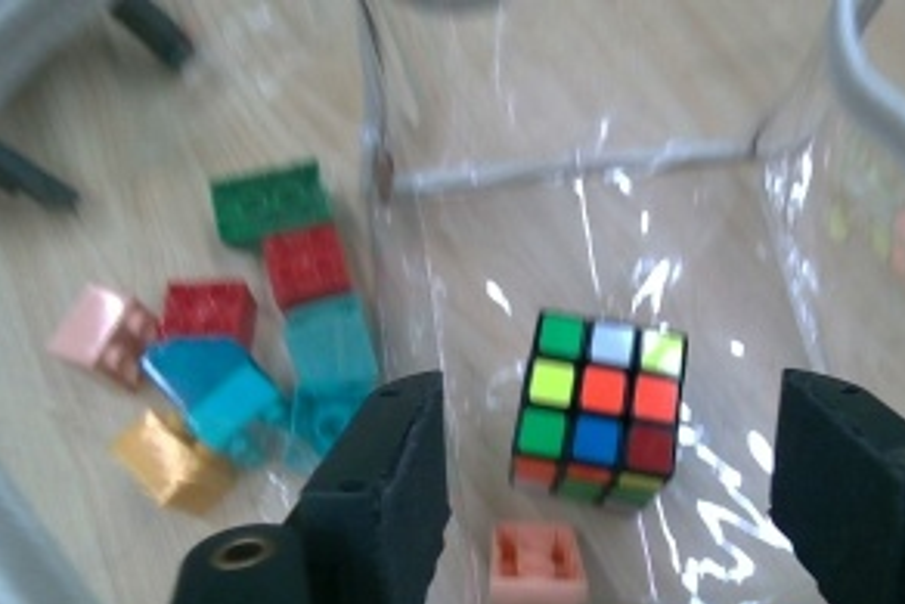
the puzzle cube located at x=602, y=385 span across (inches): 2.1
